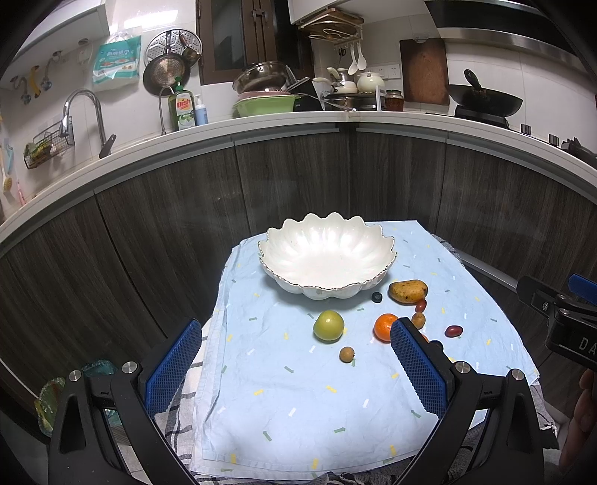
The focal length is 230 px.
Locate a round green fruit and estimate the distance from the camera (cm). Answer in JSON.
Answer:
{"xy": [328, 325], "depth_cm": 32.2}

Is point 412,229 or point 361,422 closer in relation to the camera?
point 361,422

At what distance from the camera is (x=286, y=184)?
2.305 ft

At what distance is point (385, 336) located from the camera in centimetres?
31.1

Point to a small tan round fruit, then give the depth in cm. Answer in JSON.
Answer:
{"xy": [346, 354], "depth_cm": 29.9}

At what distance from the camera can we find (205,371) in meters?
0.30

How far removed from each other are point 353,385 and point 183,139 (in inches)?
23.64

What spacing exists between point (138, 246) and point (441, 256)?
2.536 feet

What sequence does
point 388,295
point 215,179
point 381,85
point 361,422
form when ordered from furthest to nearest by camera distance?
point 381,85 → point 215,179 → point 388,295 → point 361,422

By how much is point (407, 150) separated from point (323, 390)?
67.0cm

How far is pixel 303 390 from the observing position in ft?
0.88

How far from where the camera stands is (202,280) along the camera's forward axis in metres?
0.66

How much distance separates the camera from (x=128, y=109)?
2.150 feet

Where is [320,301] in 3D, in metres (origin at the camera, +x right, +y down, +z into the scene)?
(0.046, 0.088, 0.418)

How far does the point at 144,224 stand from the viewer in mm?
496

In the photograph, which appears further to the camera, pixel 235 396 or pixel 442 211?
pixel 442 211

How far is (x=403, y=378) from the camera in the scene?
26.0cm

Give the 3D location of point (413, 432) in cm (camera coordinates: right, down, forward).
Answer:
(14.6, 22.1, 18.9)

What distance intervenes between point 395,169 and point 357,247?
1.108ft
